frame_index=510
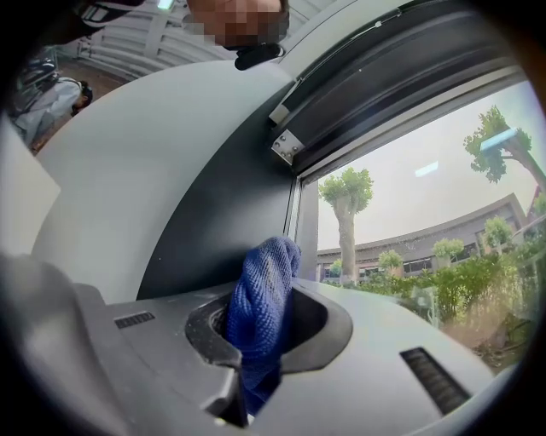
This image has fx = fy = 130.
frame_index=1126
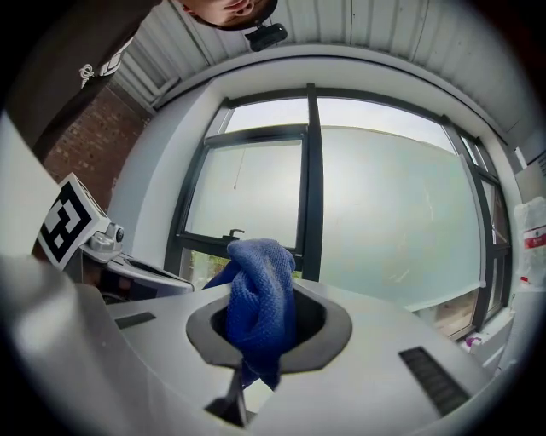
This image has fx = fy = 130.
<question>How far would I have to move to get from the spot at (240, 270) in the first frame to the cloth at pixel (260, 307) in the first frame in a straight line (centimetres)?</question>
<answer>5.0</answer>
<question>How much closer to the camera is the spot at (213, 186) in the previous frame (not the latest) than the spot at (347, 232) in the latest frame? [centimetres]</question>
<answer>48.2</answer>
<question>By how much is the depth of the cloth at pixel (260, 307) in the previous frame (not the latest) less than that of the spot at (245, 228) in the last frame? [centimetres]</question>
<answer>66.7</answer>
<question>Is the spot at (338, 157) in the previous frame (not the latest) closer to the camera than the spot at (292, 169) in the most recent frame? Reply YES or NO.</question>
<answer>YES</answer>
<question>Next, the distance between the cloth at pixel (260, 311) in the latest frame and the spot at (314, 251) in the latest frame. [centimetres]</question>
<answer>52.3</answer>
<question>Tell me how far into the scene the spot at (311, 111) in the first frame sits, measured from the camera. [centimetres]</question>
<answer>12.9</answer>
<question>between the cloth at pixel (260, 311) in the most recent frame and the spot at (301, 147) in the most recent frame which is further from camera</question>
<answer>spot at (301, 147) in the most recent frame</answer>
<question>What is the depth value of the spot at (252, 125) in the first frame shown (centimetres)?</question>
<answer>18.4</answer>
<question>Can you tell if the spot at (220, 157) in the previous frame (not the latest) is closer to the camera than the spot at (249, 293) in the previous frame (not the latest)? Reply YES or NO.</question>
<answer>NO</answer>
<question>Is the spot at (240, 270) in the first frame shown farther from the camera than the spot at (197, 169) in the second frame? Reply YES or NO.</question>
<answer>NO</answer>
